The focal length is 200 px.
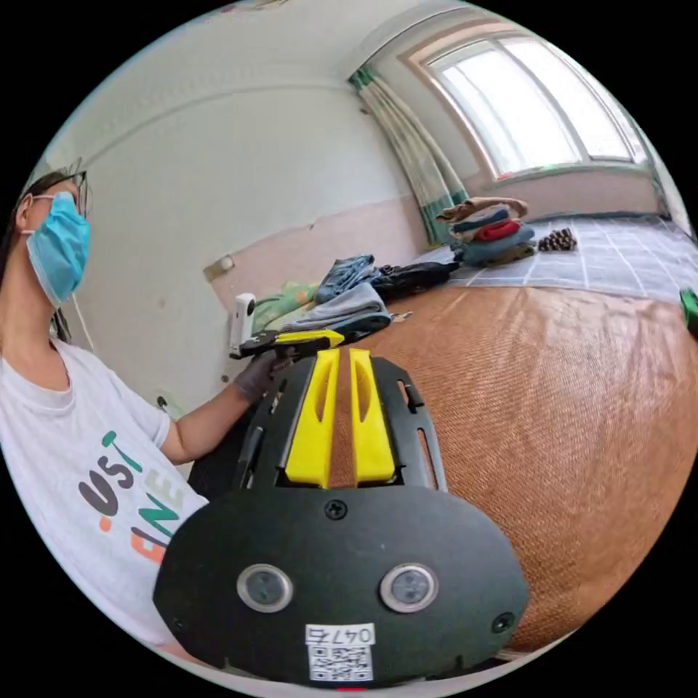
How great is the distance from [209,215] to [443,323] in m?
2.137

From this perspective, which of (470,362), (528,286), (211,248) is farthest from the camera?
(211,248)

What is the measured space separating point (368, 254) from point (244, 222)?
54.17 inches

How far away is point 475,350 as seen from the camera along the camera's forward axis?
50.9 cm

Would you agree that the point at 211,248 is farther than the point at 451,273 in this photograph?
Yes

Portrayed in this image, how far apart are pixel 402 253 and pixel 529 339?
2422 millimetres

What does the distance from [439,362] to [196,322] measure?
193.1 centimetres

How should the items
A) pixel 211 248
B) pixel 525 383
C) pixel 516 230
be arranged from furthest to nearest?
pixel 211 248 → pixel 516 230 → pixel 525 383

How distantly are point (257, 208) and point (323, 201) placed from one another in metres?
0.735

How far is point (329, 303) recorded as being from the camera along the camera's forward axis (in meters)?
1.115

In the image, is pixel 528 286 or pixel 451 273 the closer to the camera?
pixel 528 286

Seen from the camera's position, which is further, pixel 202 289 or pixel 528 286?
pixel 202 289

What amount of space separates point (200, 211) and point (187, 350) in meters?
1.303

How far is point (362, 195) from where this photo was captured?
2.073 meters

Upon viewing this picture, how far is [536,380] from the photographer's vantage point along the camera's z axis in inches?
12.94

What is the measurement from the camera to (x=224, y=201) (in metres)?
1.389

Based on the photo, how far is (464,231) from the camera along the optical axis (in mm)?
964

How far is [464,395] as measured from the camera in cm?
40.4

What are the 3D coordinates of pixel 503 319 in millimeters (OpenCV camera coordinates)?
(496, -122, 559)

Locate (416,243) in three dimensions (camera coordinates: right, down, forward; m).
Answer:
(0.914, -1.610, 2.574)

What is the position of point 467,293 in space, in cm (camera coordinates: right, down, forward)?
(53.0, -29.0, 82.6)

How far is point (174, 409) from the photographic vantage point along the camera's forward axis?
149.2 cm

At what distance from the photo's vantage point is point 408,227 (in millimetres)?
2472
